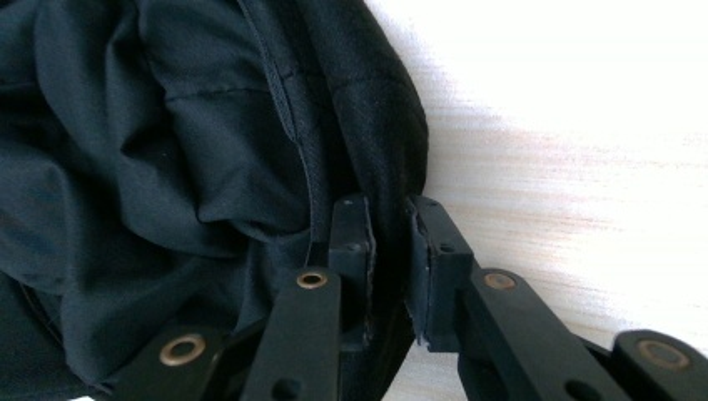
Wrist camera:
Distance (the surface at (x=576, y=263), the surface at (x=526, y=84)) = 6.4 cm
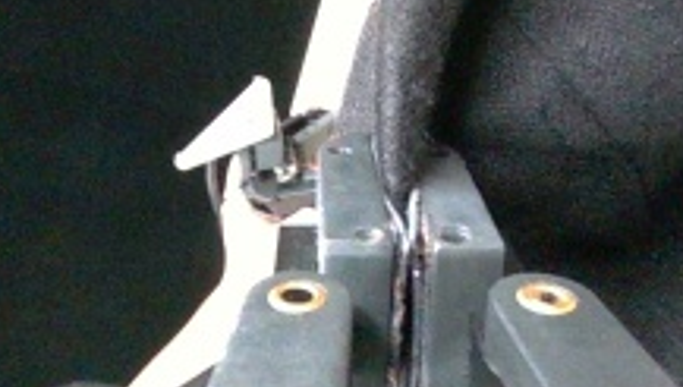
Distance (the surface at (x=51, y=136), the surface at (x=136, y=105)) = 16.9 cm
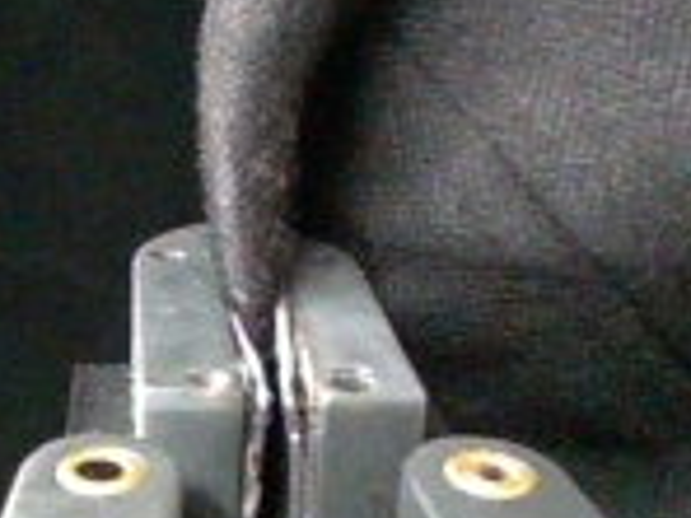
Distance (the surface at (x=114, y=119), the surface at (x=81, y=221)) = 13.8 cm
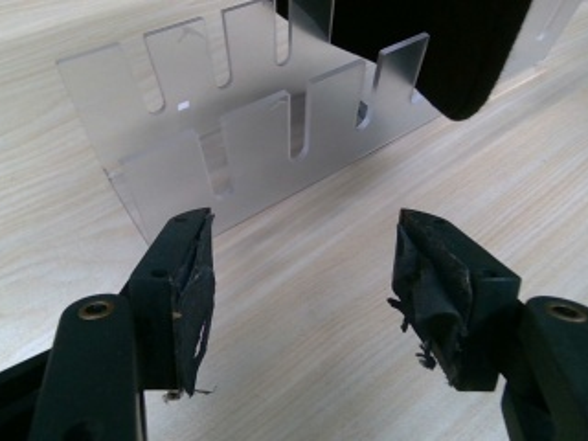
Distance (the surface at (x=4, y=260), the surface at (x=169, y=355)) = 15.3 cm
